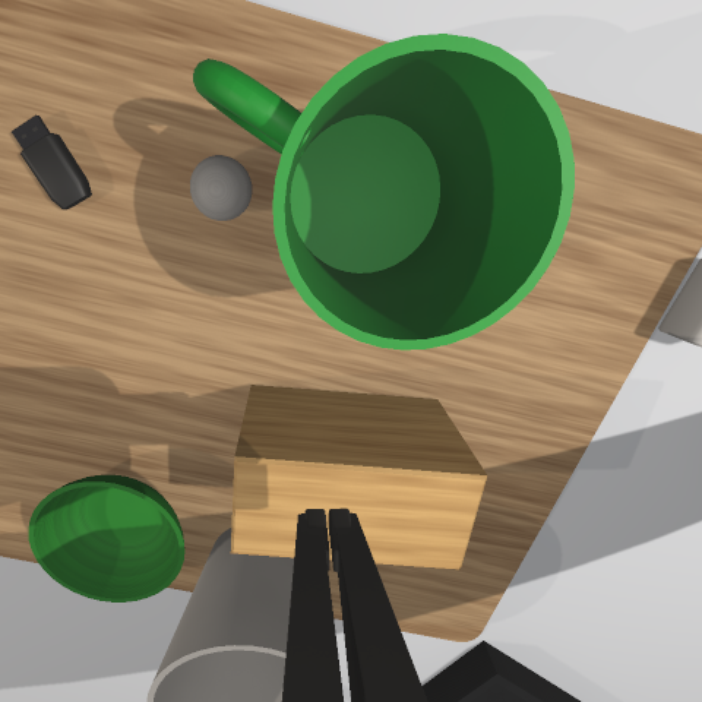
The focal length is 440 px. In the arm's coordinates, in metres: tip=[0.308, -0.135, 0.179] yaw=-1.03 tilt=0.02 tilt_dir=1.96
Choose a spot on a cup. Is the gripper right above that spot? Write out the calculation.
Cup: pixel (230, 620)
Where the gripper would land: (313, 367)
Error right in the picture ~ -0.040 m
Error up in the picture ~ -0.094 m
Picture right, in the arm's axes = (cos(yaw), sin(yaw)) = (cos(-1.03), sin(-1.03)) = (0.515, -0.857)
Picture up, in the arm's axes = (-sin(yaw), cos(yaw)) = (0.857, 0.515)
Move = error right * picture right + error up * picture up = -0.040 * (0.515, -0.857) + (-0.094) * (0.857, 0.515) = (-0.101, -0.014) m
Goal = tip + move = (0.308, -0.135) + (-0.101, -0.014) = (0.207, -0.149) m
Length of the move = sqrt((-0.101)**2 + (-0.014)**2) = 0.102 m
Lined up (within 0.02 m)? 0.102 >= 0.02, so no
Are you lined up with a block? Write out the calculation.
Block: pixel (357, 470)
Where the gripper would land: (313, 367)
Error right in the picture ~ 0.015 m
Error up in the picture ~ -0.015 m
Picture right, in the arm's axes = (cos(yaw), sin(yaw)) = (cos(-1.03), sin(-1.03)) = (0.515, -0.857)
Picture up, in the arm's axes = (-sin(yaw), cos(yaw)) = (0.857, 0.515)
Move = error right * picture right + error up * picture up = 0.015 * (0.515, -0.857) + (-0.015) * (0.857, 0.515) = (-0.005, -0.021) m
Goal = tip + move = (0.308, -0.135) + (-0.005, -0.021) = (0.303, -0.156) m
Length of the move = sqrt((-0.005)**2 + (-0.021)**2) = 0.022 m
Lined up (within 0.02 m)? 0.022 >= 0.02, so no
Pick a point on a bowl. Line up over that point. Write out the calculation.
Bowl: pixel (108, 538)
Where the gripper would land: (313, 367)
Error right in the picture ~ -0.127 m
Error up in the picture ~ -0.115 m
Picture right, in the arm's axes = (cos(yaw), sin(yaw)) = (cos(-1.03), sin(-1.03)) = (0.515, -0.857)
Picture up, in the arm's axes = (-sin(yaw), cos(yaw)) = (0.857, 0.515)
Move = error right * picture right + error up * picture up = -0.127 * (0.515, -0.857) + (-0.115) * (0.857, 0.515) = (-0.164, 0.050) m
Goal = tip + move = (0.308, -0.135) + (-0.164, 0.050) = (0.144, -0.085) m
Length of the move = sqrt((-0.164)**2 + 0.050**2) = 0.171 m
Lined up before the move (within 0.02 m)? 0.171 >= 0.02, so no
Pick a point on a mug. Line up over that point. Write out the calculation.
Mug: pixel (413, 186)
Where the gripper would land: (313, 367)
Error right in the picture ~ 0.044 m
Error up in the picture ~ 0.091 m
Picture right, in the arm's axes = (cos(yaw), sin(yaw)) = (cos(-1.03), sin(-1.03)) = (0.515, -0.857)
Picture up, in the arm's axes = (-sin(yaw), cos(yaw)) = (0.857, 0.515)
Move = error right * picture right + error up * picture up = 0.044 * (0.515, -0.857) + 0.091 * (0.857, 0.515) = (0.101, 0.009) m
Goal = tip + move = (0.308, -0.135) + (0.101, 0.009) = (0.409, -0.126) m
Length of the move = sqrt(0.101**2 + 0.009**2) = 0.101 m
Lined up before the move (within 0.02 m)? 0.101 >= 0.02, so no
